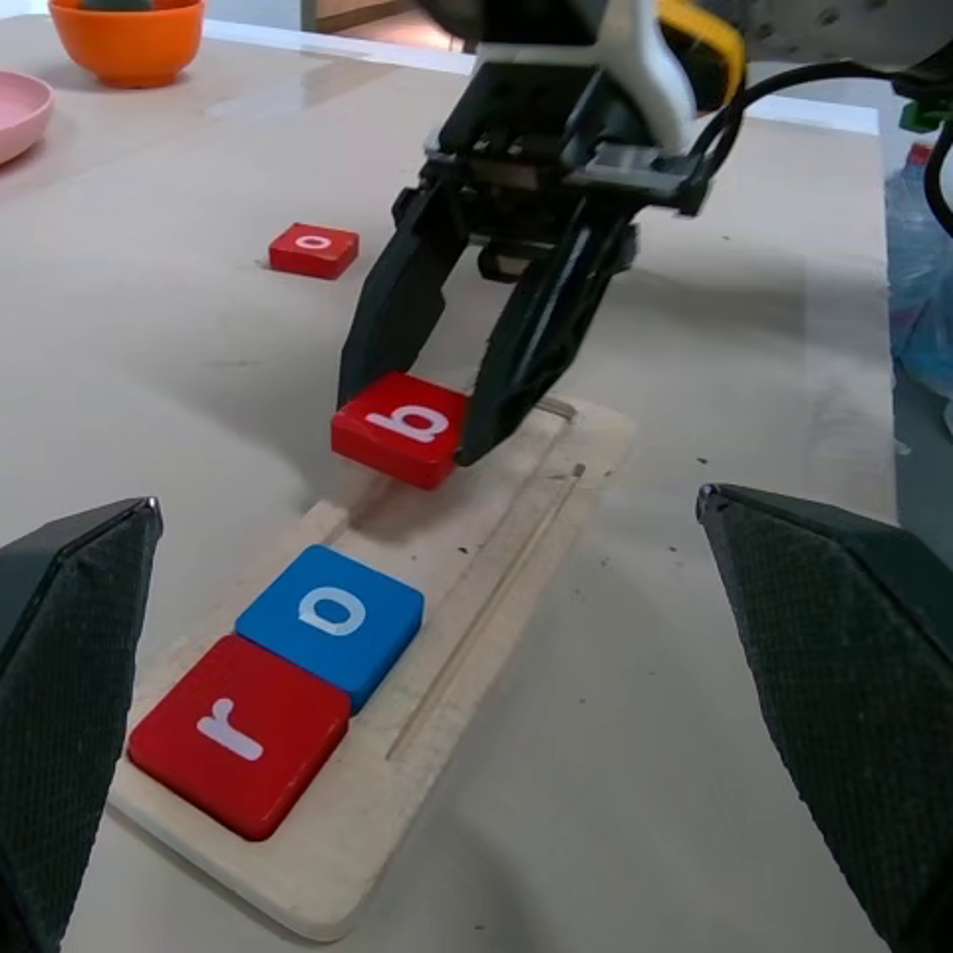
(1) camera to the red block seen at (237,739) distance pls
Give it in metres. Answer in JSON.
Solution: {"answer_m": 0.142}
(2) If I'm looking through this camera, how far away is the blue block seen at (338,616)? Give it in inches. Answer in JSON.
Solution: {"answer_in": 6.5}
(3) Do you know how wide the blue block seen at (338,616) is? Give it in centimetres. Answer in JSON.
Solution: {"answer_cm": 3.1}
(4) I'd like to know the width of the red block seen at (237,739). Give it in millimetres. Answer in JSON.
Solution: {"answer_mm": 32}
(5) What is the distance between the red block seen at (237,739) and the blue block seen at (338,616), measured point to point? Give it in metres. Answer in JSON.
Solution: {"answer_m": 0.034}
